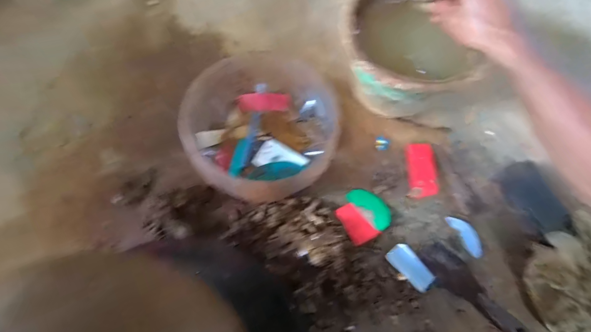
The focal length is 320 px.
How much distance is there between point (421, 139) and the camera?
62.2 cm

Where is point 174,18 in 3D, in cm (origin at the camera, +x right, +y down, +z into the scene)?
(-27.1, -33.0, 70.8)

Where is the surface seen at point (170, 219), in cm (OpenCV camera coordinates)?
(-20.3, 8.7, 51.2)

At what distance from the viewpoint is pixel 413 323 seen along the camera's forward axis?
494 millimetres

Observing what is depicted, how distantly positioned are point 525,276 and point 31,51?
110.6 cm

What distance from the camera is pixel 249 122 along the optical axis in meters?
0.604

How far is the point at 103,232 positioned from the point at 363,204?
445 millimetres

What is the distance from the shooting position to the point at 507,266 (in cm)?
52.8

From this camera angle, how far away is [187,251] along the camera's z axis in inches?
16.46

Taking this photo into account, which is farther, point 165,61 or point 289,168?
point 165,61

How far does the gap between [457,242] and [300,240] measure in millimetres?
273

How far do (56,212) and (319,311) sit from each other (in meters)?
0.445

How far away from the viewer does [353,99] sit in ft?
2.105

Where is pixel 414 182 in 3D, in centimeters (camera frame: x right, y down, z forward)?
(22.1, 3.0, 58.5)

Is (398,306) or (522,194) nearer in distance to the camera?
(398,306)

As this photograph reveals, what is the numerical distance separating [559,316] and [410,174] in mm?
308

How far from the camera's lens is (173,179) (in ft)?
1.910

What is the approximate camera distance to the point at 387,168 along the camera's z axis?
59.2 centimetres

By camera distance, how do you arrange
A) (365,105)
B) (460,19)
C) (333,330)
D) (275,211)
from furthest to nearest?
(365,105) > (275,211) > (333,330) > (460,19)

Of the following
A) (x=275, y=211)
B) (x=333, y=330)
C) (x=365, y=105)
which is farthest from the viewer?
(x=365, y=105)

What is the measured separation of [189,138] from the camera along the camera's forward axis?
46.4 centimetres

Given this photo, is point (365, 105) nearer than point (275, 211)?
No

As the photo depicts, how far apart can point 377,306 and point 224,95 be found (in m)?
0.443
